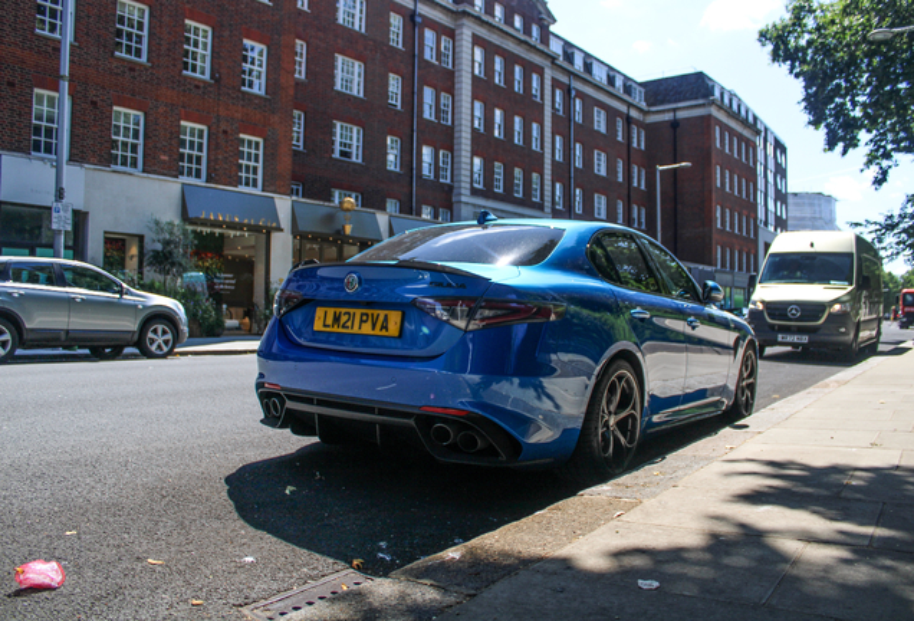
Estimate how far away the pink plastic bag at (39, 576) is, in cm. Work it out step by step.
Opposite edges: (14, 574), (65, 574)
Real size ≈ 18.6 cm
Apparent size = 65 - 14 = 51 px
Focal length ≈ 730 px
Depth = focal length × real size / apparent size = 730 × 18.6 / 51 = 266.2 cm
